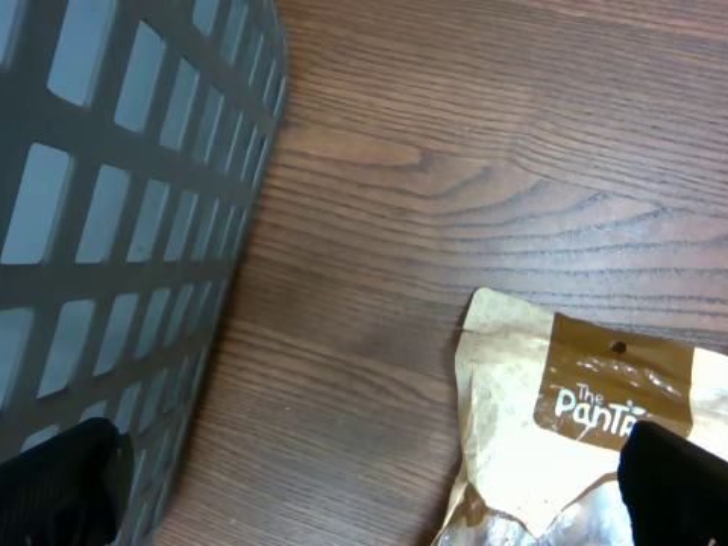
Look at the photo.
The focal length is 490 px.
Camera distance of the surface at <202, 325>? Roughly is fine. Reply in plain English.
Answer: From where the picture was taken, the surface at <202, 325> is about 10 in away.
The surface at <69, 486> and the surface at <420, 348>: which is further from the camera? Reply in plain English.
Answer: Ranking the surface at <69, 486> and the surface at <420, 348> by depth, the farther comes out as the surface at <420, 348>.
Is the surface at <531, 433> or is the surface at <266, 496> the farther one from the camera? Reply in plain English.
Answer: Of the surface at <531, 433> and the surface at <266, 496>, the more remote from the camera is the surface at <266, 496>.
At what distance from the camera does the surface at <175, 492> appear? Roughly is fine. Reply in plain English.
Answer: The depth at the surface at <175, 492> is 12 in.
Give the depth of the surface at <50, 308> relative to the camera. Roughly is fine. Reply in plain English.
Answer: In camera coordinates, the surface at <50, 308> has a depth of 5 in.
